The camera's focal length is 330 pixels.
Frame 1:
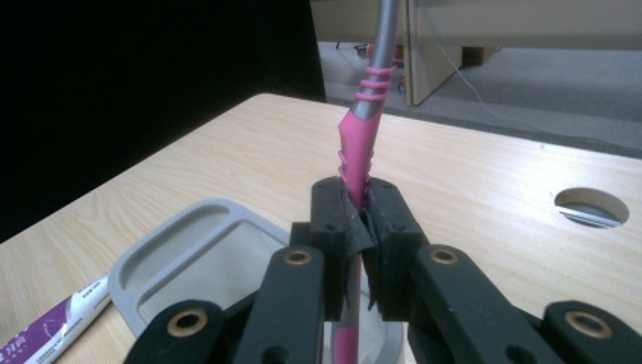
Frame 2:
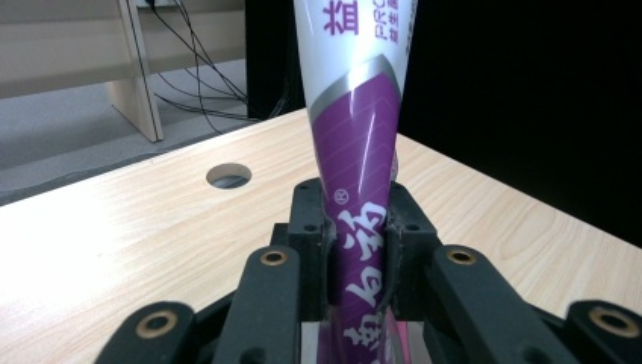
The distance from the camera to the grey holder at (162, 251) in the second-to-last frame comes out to 19.1 cm.
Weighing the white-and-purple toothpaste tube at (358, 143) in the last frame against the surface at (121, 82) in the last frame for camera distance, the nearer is the white-and-purple toothpaste tube at (358, 143) in the last frame.
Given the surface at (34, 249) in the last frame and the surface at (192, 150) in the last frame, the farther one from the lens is the surface at (192, 150) in the last frame.
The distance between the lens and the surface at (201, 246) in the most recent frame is 28.4 cm.
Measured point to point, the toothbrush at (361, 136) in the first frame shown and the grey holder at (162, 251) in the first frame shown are 15.3 cm apart.
